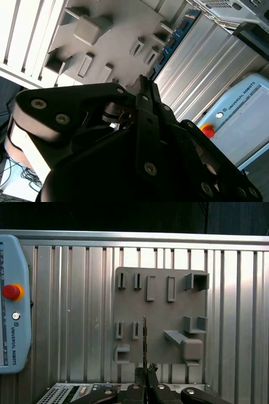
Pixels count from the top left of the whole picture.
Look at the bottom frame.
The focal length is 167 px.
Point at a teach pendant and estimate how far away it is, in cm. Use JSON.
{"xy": [12, 307], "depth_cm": 34.4}
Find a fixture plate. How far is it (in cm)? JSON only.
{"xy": [160, 328], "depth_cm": 37.9}
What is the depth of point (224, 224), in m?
1.224
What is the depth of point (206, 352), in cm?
38.7
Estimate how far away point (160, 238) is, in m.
0.384
